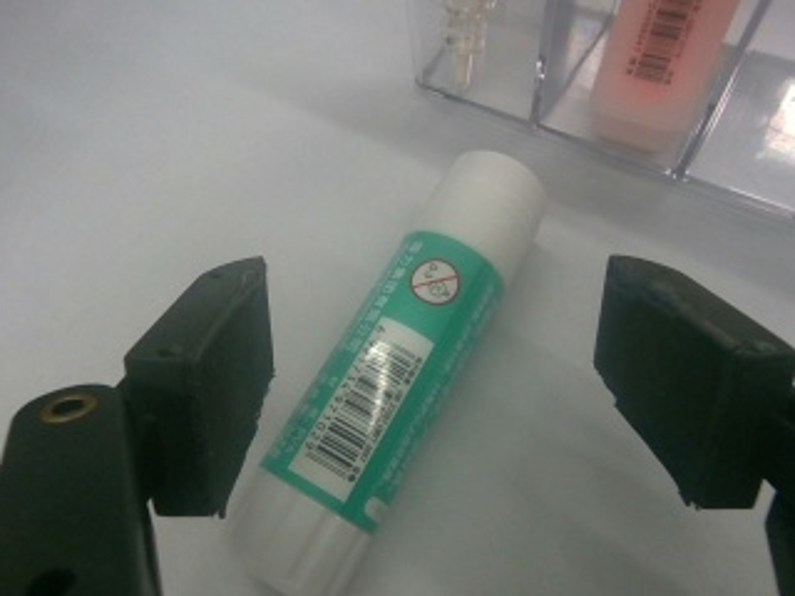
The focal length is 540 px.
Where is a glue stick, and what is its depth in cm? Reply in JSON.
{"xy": [321, 490], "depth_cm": 9.0}
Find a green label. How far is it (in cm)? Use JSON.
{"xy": [368, 406], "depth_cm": 9.6}
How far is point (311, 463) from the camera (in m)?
0.092
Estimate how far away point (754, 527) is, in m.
0.102
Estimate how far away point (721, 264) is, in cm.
13.0
